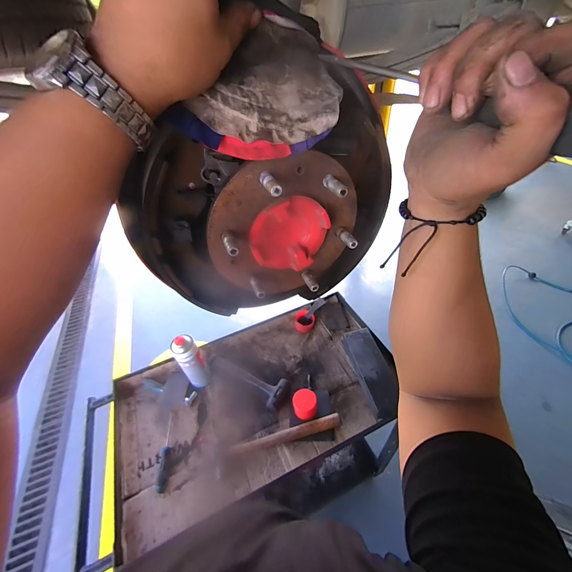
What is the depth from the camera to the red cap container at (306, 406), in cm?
78.6
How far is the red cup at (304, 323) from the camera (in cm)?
98.0
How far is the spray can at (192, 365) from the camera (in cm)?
81.7
